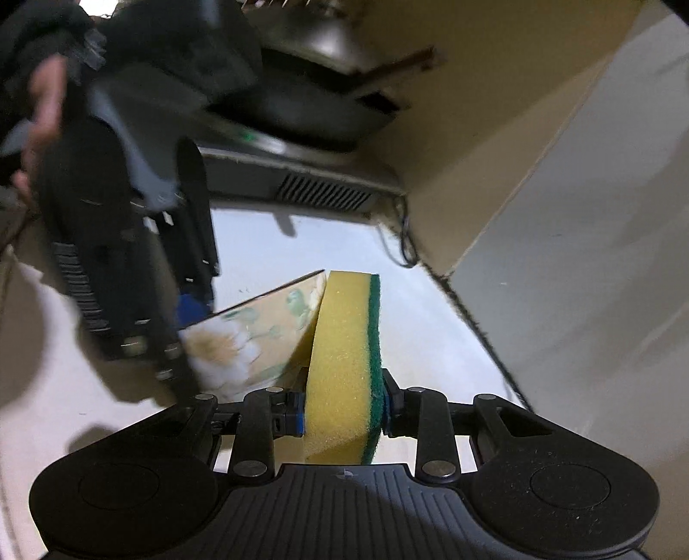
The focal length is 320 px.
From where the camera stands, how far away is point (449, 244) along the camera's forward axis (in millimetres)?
461

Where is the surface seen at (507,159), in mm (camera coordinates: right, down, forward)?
(220, -191, 372)

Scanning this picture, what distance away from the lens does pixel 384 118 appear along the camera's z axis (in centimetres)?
30.7

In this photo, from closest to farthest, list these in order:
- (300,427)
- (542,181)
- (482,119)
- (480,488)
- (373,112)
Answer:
(480,488) < (300,427) < (373,112) < (542,181) < (482,119)

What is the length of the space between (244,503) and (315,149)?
1.151 ft

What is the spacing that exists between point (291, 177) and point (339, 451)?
29.0 cm

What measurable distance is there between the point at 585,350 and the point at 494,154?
290 millimetres

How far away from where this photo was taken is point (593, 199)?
11.47 inches

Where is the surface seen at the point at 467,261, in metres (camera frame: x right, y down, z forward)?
(0.175, -0.055, 0.443)

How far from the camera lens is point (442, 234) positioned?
1.533ft

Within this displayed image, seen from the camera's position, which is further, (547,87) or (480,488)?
(547,87)

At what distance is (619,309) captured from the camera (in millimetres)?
280

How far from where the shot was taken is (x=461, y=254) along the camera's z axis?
1.465ft

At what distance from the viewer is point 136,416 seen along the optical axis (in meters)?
0.161

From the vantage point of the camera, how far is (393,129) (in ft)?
1.656

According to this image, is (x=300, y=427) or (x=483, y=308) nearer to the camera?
(x=300, y=427)

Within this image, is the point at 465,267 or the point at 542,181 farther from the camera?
the point at 465,267

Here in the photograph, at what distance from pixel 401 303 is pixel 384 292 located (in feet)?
0.082

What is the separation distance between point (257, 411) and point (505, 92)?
0.489m

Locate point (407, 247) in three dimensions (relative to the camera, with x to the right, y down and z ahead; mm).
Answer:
(97, -83, 505)

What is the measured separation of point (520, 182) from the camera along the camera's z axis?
0.364 m

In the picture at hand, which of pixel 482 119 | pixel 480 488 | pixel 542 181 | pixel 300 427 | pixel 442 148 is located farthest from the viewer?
pixel 442 148

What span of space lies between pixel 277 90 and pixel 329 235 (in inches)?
8.04
